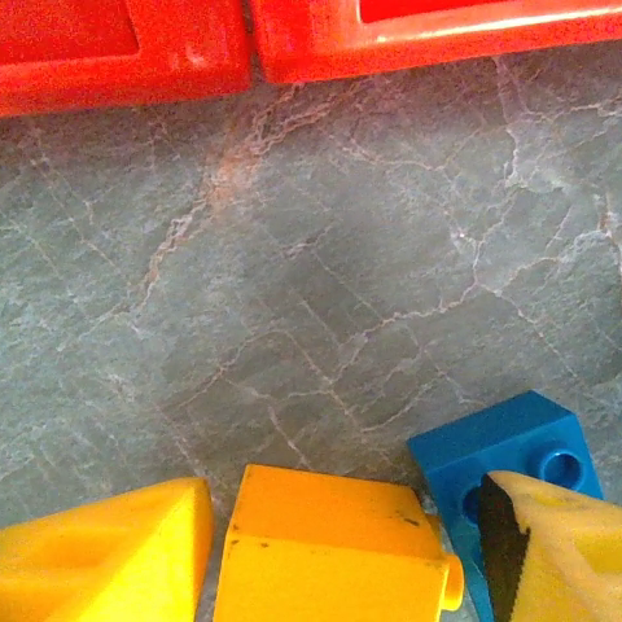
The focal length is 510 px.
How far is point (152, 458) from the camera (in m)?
0.11
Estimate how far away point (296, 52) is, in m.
0.07
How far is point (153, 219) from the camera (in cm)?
10.9
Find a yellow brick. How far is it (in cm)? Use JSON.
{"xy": [325, 556], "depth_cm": 8.4}
